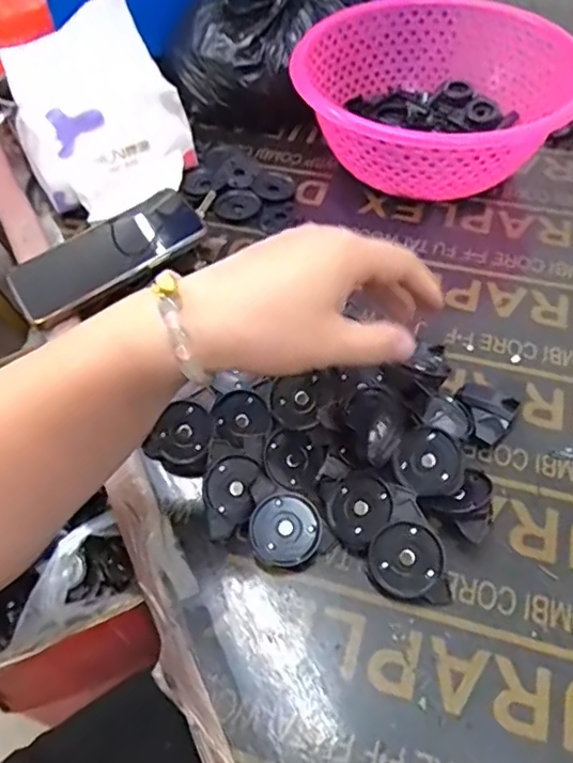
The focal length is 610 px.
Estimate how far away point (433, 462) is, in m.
0.383
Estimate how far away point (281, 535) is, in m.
0.371
